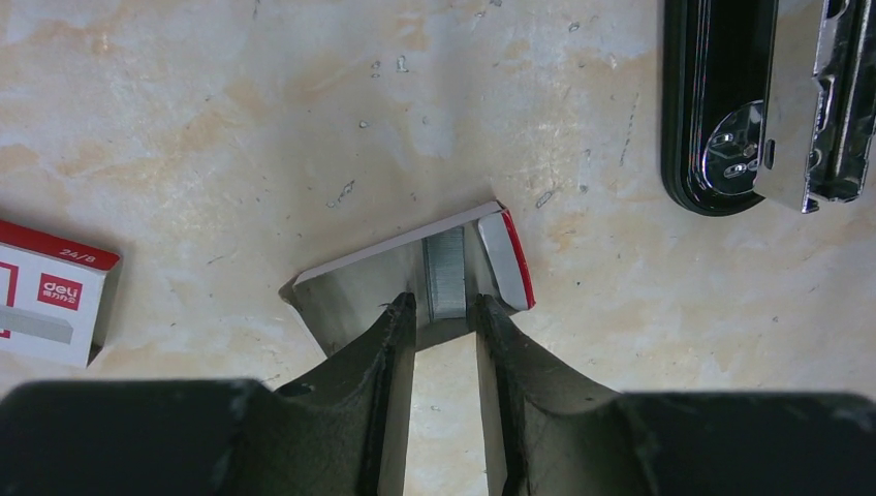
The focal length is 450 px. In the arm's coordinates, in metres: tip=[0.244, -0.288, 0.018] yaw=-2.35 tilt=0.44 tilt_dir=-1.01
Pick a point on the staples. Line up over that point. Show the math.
Staples: pixel (446, 271)
Where the gripper would land: (444, 303)
Error right in the image ≈ 0.000 m
Error up in the image ≈ 0.013 m
Image right, in the arm's axes = (cos(yaw), sin(yaw)) = (cos(-2.35), sin(-2.35)) = (-0.703, -0.711)
Image up, in the arm's axes = (-sin(yaw), cos(yaw)) = (0.711, -0.703)
Move = error right × image right + error up × image up = 0.000 × (-0.703, -0.711) + 0.013 × (0.711, -0.703) = (0.009, -0.009) m
New position = tip + move = (0.244, -0.288) + (0.009, -0.009) = (0.253, -0.297) m
Distance to move = √(0.009² + (-0.009)²) = 0.013 m
Lined up to begin with (within 0.02 m)? 0.013 < 0.02, so yes
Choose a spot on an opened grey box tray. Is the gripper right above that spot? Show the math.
Opened grey box tray: pixel (356, 293)
Where the gripper would land: (444, 303)
Error right in the image ≈ -0.029 m
Error up in the image ≈ 0.005 m
Image right, in the arm's axes = (cos(yaw), sin(yaw)) = (cos(-2.35), sin(-2.35)) = (-0.703, -0.711)
Image up, in the arm's axes = (-sin(yaw), cos(yaw)) = (0.711, -0.703)
Move = error right × image right + error up × image up = -0.029 × (-0.703, -0.711) + 0.005 × (0.711, -0.703) = (0.024, 0.017) m
New position = tip + move = (0.244, -0.288) + (0.024, 0.017) = (0.268, -0.271) m
Distance to move = √(0.024² + 0.017²) = 0.029 m
Lined up (within 0.02 m)? 0.029 ≥ 0.02, so no
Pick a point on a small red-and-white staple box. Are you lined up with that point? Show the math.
Small red-and-white staple box: pixel (52, 304)
Where the gripper would land: (444, 303)
Error right in the image ≈ -0.114 m
Error up in the image ≈ 0.013 m
Image right, in the arm's axes = (cos(yaw), sin(yaw)) = (cos(-2.35), sin(-2.35)) = (-0.703, -0.711)
Image up, in the arm's axes = (-sin(yaw), cos(yaw)) = (0.711, -0.703)
Move = error right × image right + error up × image up = -0.114 × (-0.703, -0.711) + 0.013 × (0.711, -0.703) = (0.089, 0.072) m
New position = tip + move = (0.244, -0.288) + (0.089, 0.072) = (0.333, -0.216) m
Distance to move = √(0.089² + 0.072²) = 0.114 m
Lined up (within 0.02 m)? 0.114 ≥ 0.02, so no
